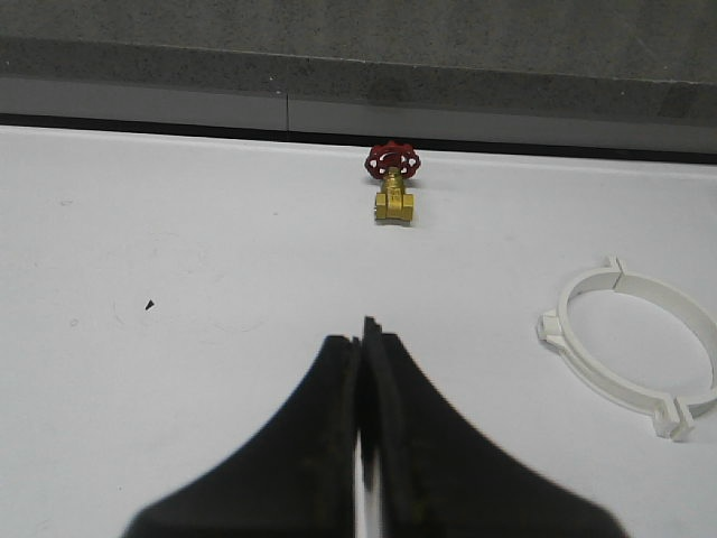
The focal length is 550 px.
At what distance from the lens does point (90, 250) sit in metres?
0.45

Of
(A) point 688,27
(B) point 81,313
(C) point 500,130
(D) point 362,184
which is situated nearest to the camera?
(B) point 81,313

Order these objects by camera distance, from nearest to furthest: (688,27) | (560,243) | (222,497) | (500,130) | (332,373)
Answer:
(222,497), (332,373), (560,243), (500,130), (688,27)

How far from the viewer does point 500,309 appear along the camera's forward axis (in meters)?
0.43

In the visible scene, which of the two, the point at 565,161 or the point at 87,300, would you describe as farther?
the point at 565,161

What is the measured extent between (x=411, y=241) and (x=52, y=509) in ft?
1.04

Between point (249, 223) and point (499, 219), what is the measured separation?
0.23 metres

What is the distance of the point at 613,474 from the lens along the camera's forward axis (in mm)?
340

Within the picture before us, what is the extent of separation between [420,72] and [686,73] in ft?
0.85

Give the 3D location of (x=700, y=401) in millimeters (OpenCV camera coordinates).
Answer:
(225, 104, 366)

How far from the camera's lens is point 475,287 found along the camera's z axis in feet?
1.47

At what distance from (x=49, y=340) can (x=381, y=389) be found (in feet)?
1.19

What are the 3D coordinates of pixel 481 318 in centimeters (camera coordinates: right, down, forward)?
(9.4, 5.8, 42.4)

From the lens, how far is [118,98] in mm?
550

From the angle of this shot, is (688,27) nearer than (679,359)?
No

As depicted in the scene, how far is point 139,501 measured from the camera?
1.021 feet

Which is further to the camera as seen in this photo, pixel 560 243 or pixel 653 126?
pixel 653 126

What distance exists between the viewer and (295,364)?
0.38 m

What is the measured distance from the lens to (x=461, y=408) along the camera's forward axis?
14.43 inches

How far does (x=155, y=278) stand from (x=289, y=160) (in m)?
0.19

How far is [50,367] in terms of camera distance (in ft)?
1.21

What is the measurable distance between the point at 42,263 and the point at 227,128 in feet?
0.75

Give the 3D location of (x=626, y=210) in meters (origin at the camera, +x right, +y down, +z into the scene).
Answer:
(0.258, -0.033, 0.533)
